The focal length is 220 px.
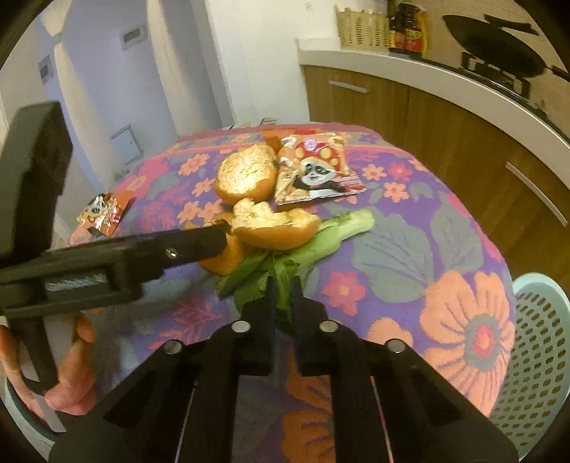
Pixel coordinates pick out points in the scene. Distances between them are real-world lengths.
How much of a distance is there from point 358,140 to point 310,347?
0.260 metres

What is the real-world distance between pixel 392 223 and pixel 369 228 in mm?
26

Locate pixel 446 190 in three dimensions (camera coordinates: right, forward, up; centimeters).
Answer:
(16.6, 17.7, 4.3)

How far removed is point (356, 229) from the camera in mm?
151

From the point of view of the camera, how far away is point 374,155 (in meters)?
0.229

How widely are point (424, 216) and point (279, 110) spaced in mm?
618

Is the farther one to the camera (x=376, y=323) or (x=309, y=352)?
(x=376, y=323)

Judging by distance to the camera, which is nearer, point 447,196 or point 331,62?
point 447,196

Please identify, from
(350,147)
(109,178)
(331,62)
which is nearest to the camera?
(350,147)

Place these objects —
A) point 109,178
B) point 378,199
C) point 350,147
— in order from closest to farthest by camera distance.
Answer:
1. point 378,199
2. point 350,147
3. point 109,178

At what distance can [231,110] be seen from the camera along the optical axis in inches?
22.44

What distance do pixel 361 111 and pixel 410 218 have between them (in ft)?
1.373

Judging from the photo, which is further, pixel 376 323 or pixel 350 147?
pixel 350 147

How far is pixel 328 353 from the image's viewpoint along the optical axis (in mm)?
66

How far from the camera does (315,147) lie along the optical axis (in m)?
0.198

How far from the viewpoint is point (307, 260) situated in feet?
0.442

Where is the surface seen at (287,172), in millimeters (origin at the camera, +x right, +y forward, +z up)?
(3, 185, 51)

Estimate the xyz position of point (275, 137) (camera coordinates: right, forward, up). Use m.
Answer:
(-0.008, 0.203, 0.093)

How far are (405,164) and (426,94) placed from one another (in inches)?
8.46

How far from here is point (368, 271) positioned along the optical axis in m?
0.142

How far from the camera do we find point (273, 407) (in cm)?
9.5

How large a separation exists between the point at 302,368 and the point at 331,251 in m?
0.090

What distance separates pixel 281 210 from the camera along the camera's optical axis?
0.185 metres
